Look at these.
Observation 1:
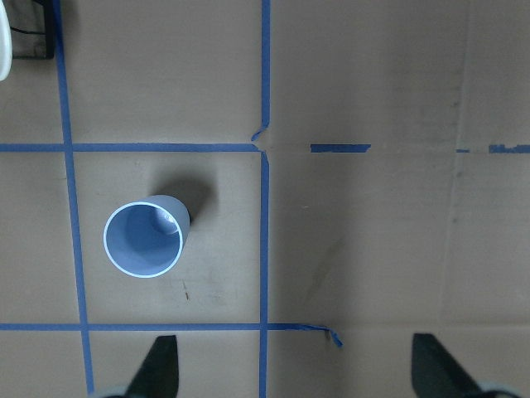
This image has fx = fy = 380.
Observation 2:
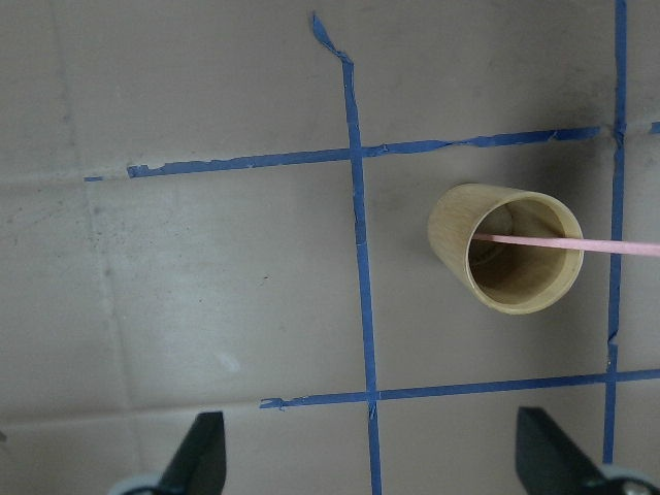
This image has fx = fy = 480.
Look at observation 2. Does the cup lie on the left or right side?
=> Right.
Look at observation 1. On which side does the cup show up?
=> Left.
